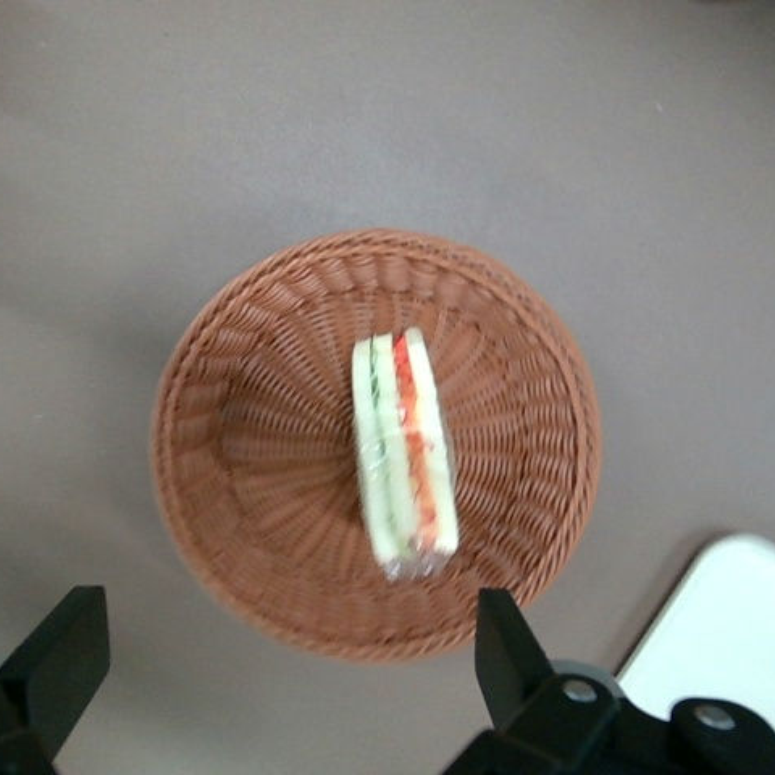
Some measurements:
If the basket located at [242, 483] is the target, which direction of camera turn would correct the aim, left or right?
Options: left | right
left
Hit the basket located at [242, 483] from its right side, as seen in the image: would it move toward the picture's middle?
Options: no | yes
no
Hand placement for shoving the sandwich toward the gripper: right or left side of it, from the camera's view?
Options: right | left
right
